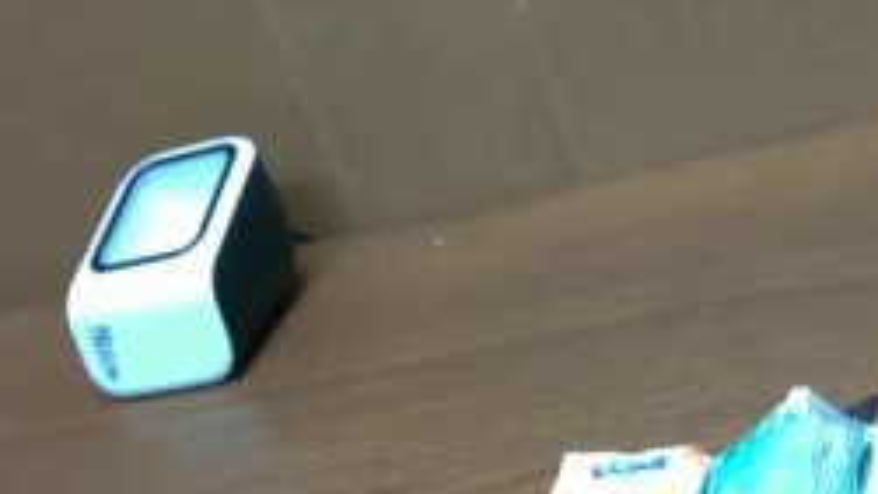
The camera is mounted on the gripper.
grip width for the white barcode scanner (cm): 12
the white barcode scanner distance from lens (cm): 55
